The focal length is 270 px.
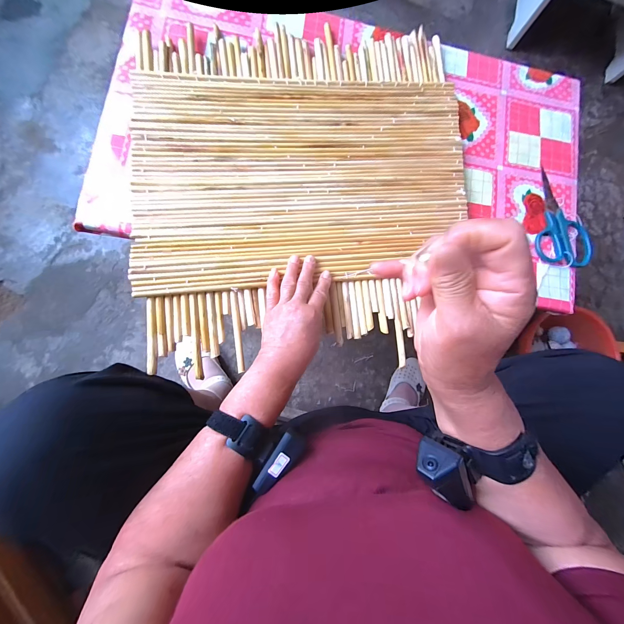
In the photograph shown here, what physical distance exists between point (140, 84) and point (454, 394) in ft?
1.844

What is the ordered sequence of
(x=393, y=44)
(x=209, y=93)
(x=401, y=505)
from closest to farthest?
(x=401, y=505) < (x=209, y=93) < (x=393, y=44)

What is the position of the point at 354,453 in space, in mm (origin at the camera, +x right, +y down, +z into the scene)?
(51, 170, 322)

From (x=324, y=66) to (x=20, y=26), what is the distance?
3.097 feet

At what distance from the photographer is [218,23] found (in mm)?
439

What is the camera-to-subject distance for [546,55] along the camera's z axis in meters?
0.910

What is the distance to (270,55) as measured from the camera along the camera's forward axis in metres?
0.433

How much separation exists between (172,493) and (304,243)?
1.083 feet

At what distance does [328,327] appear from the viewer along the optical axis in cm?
39.9

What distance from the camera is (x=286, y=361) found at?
0.319 metres

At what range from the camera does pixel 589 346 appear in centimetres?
77.4

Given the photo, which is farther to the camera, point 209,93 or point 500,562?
point 209,93

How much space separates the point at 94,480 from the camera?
0.294m

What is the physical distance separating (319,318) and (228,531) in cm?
22.5

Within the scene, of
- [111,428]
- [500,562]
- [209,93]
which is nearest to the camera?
[500,562]

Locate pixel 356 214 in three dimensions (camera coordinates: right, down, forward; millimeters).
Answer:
(68, -150, 411)

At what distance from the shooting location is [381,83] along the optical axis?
0.438 m

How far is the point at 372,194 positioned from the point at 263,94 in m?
0.227

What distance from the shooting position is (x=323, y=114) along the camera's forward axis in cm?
42.1

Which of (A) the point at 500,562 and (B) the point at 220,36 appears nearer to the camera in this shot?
(A) the point at 500,562

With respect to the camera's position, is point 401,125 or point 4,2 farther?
point 4,2

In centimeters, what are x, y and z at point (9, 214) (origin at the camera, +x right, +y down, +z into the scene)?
(-79.0, -25.4, 69.8)

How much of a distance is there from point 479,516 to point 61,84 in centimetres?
126.3
